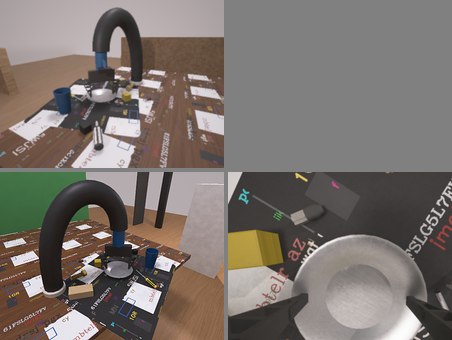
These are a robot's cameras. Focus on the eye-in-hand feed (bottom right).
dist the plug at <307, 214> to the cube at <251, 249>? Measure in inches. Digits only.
2.4
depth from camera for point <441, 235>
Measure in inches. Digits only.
5.0
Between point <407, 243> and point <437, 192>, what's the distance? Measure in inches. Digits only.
2.5
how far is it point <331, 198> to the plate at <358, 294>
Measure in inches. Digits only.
4.5
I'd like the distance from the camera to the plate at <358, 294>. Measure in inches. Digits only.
5.6
